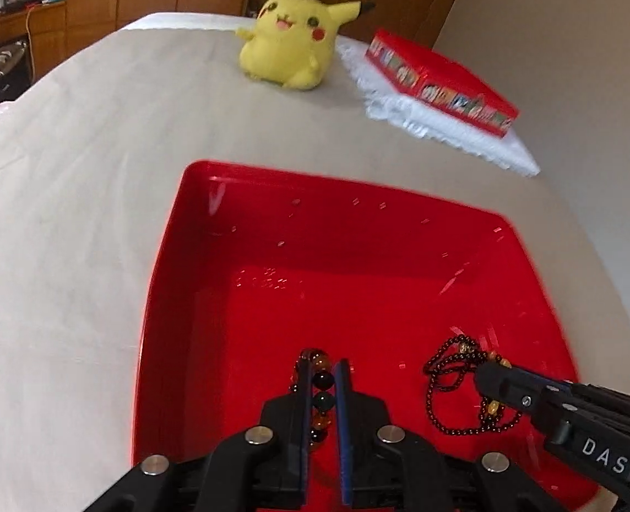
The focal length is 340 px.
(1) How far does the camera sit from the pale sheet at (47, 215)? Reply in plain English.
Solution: Its depth is about 8.4 inches.
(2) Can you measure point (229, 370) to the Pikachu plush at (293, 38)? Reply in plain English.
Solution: roughly 15.5 inches
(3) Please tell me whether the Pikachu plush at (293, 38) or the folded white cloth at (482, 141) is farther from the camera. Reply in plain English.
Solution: It's the folded white cloth.
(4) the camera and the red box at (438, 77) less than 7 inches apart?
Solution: nope
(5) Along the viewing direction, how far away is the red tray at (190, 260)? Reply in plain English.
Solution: Maybe 7.9 inches.
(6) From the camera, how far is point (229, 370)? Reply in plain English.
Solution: Approximately 7.3 inches.
